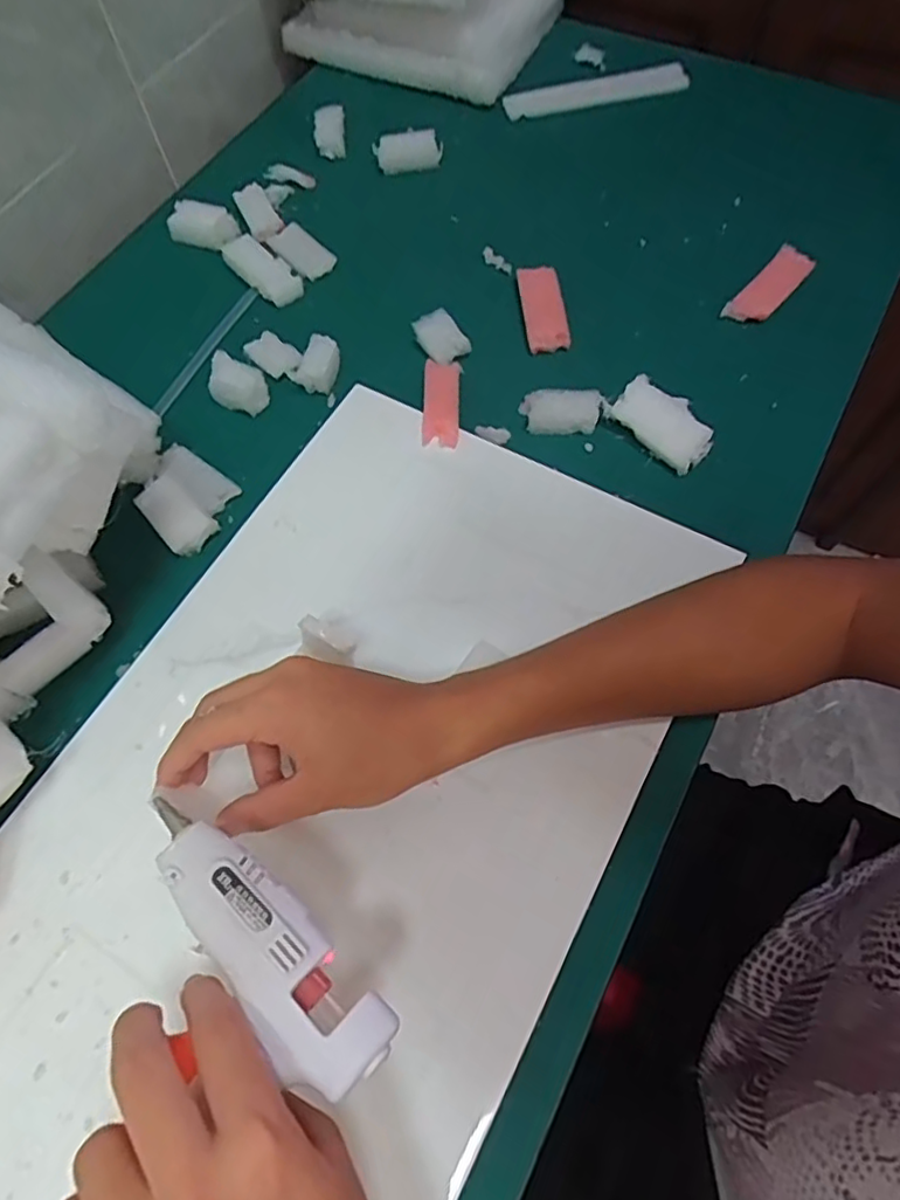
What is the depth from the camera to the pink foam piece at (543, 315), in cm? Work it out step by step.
Opposite edges: (536, 267), (551, 352)
True span parallel to the image plane ≈ 6.6 cm
Apparent span = √((551 − 536)² + (352 − 267)²) = 86 px
Focal length ≈ 670 px
Depth = focal length × true span / apparent span = 670 × 6.6 / 86 = 51.4 cm
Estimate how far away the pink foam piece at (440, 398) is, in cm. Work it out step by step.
Opposite edges: (444, 364), (440, 446)
True span parallel to the image plane ≈ 5.9 cm
Apparent span = √((444 − 440)² + (446 − 364)²) = 82 px
Depth = focal length × true span / apparent span = 670 × 5.9 / 82 = 48.2 cm
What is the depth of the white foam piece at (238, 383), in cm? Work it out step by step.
Opposite edges: (210, 370), (269, 402)
True span parallel to the image plane ≈ 4.9 cm
Apparent span = √((269 − 210)² + (402 − 370)²) = 67 px
Depth = focal length × true span / apparent span = 670 × 4.9 / 67 = 49.0 cm
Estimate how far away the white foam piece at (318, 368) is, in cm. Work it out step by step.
Opposite edges: (334, 340), (307, 392)
True span parallel to the image plane ≈ 4.3 cm
Apparent span = √((334 − 307)² + (392 − 340)²) = 59 px
Depth = focal length × true span / apparent span = 670 × 4.3 / 59 = 48.8 cm
